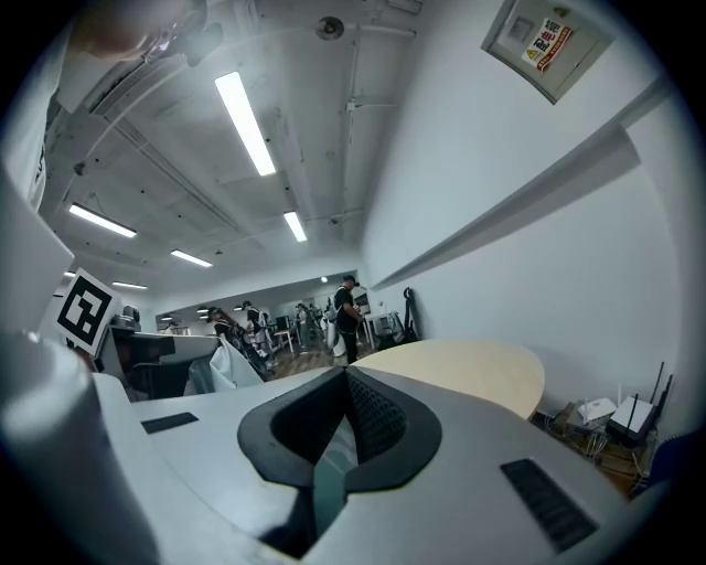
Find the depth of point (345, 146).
about 1.78 m
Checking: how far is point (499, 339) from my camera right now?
about 0.99 m
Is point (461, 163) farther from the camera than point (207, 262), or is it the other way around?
point (207, 262)
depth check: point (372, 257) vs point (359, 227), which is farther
point (359, 227)
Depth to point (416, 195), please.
about 1.48 m
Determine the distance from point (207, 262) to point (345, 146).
about 3.94 m
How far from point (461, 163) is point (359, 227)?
about 3.36 m
